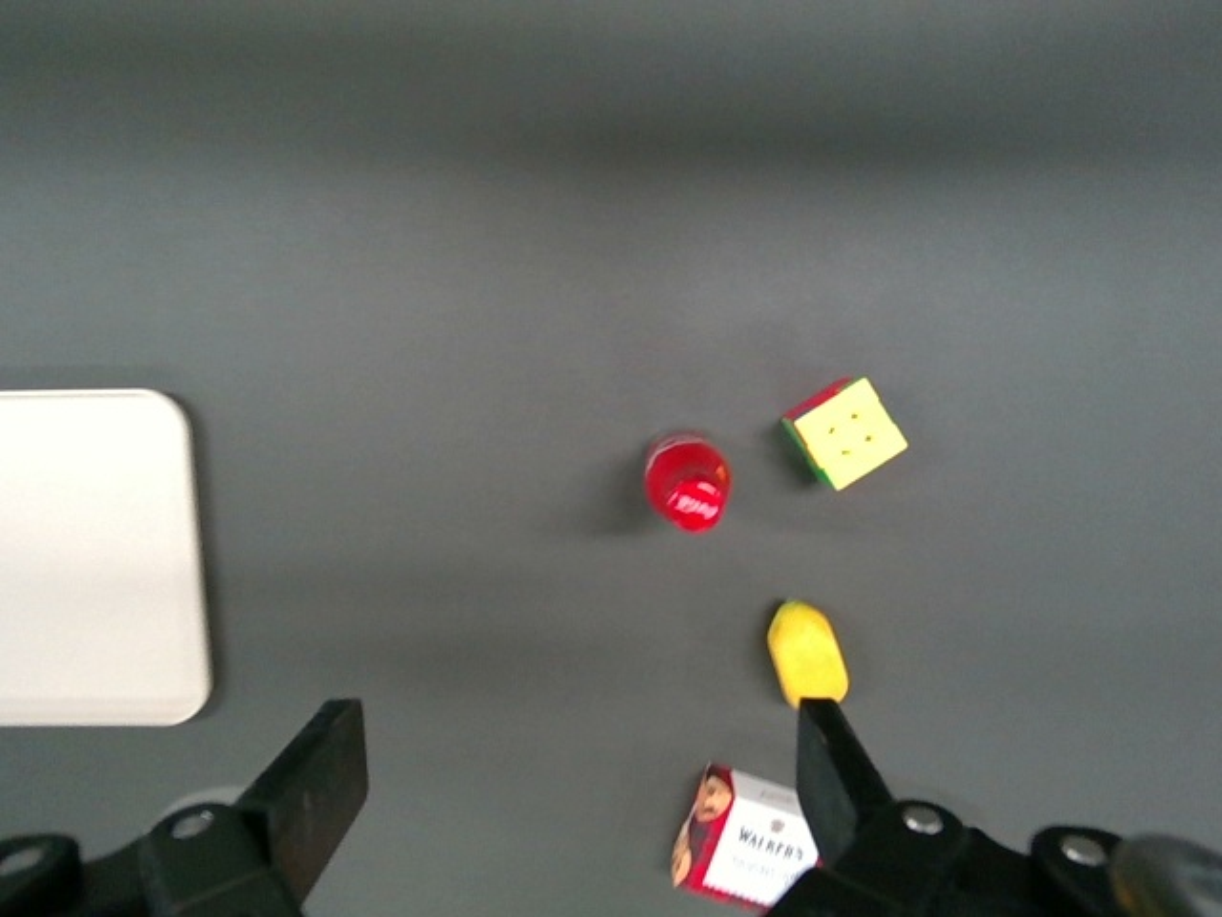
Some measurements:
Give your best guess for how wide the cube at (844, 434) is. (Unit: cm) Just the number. 6.4
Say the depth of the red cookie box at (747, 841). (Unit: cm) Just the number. 54.7
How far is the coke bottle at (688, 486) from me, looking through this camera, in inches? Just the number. 14.9
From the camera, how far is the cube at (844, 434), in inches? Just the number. 19.6
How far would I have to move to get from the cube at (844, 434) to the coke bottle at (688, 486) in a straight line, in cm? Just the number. 17.0
